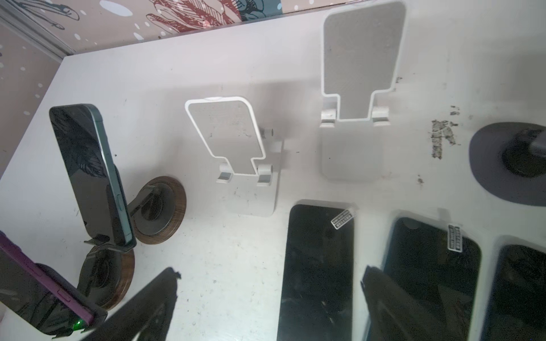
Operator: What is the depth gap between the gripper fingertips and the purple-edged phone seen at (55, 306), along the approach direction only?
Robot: Around 8 centimetres forward.
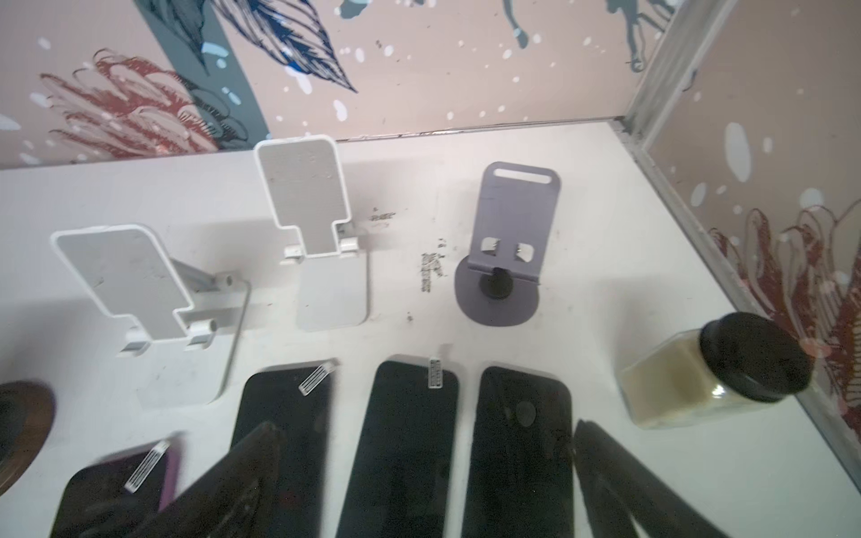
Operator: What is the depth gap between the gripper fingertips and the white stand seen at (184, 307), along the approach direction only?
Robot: Around 13 centimetres forward.
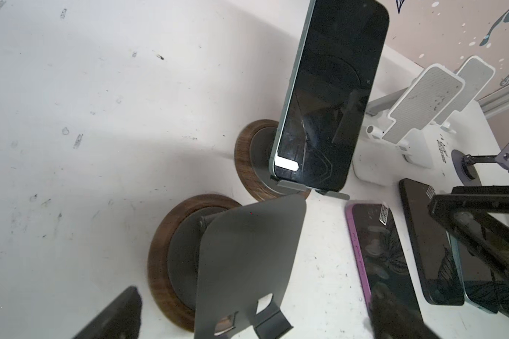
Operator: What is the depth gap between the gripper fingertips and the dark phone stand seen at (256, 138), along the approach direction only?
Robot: Around 17 centimetres forward.
